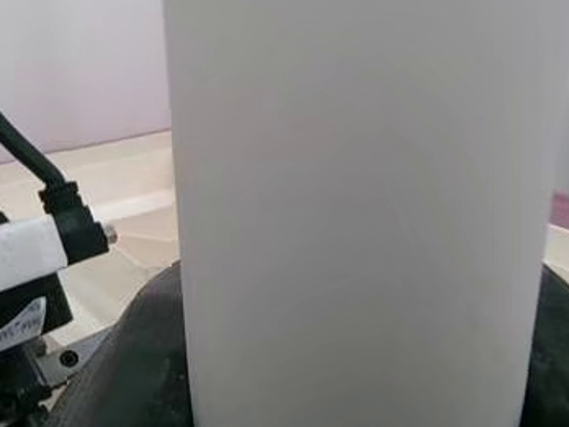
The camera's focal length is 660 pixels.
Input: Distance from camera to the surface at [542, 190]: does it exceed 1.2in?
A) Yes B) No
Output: A) Yes
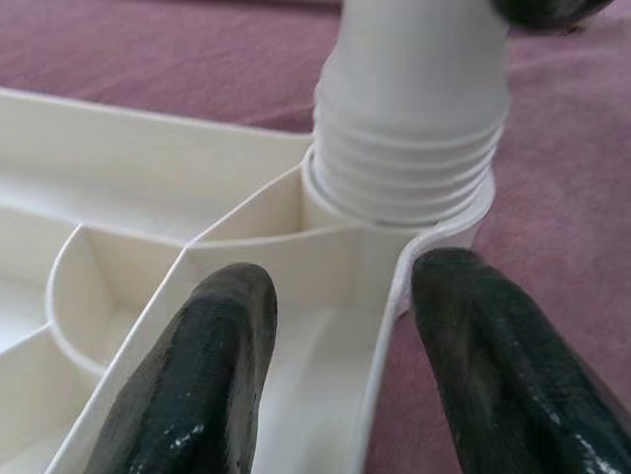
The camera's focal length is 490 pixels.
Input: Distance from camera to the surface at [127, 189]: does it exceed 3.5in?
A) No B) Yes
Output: B) Yes
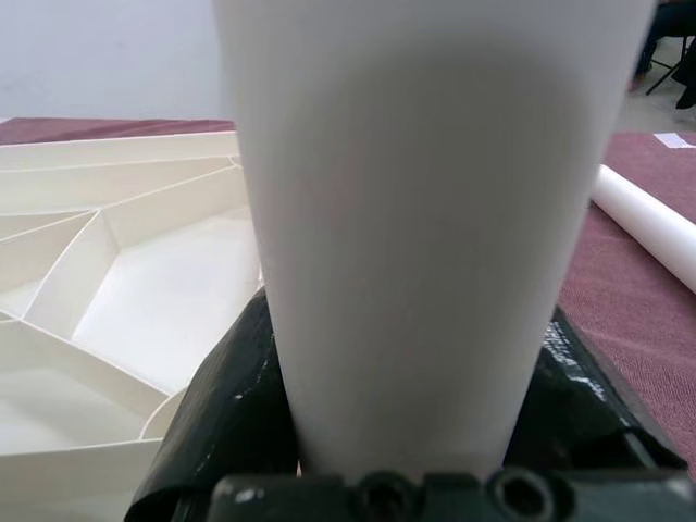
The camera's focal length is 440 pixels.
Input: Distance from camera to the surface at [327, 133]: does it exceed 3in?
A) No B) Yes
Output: A) No
